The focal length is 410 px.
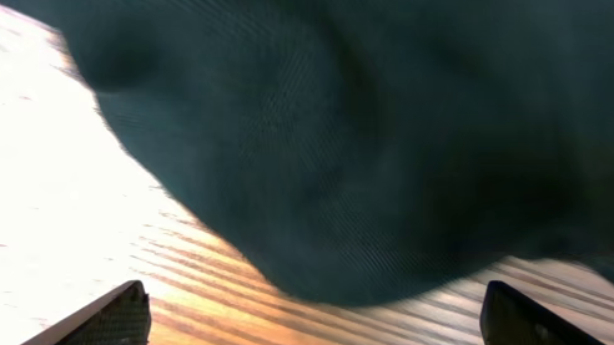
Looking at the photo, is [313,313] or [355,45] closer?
[355,45]

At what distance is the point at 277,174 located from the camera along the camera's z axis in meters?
0.140

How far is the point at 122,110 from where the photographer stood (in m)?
0.134

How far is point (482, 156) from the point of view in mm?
136

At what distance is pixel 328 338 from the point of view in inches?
6.81

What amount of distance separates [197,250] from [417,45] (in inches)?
4.27

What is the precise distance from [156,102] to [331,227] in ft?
0.238

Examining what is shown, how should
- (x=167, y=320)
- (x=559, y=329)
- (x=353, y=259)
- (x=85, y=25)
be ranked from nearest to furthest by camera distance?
1. (x=559, y=329)
2. (x=85, y=25)
3. (x=353, y=259)
4. (x=167, y=320)

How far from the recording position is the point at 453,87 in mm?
129

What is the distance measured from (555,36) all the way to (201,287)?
0.155m

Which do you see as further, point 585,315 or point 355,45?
point 585,315

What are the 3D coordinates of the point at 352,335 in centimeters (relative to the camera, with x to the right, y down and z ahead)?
(1.9, 6.9, 17.2)

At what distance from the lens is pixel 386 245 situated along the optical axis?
0.480 ft

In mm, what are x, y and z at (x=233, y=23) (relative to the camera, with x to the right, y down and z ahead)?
(-22, -45, 120)

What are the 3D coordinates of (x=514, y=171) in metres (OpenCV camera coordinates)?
(0.072, 0.000, 0.138)

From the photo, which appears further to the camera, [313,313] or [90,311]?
[313,313]

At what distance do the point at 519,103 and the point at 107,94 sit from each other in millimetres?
135

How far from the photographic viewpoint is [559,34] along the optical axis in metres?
0.123

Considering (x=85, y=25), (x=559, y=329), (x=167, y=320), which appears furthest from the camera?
(x=167, y=320)

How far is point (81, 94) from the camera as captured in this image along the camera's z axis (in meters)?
0.134

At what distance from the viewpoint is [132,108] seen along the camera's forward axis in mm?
133

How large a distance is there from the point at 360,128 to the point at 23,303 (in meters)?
0.154

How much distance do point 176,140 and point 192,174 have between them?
13 mm
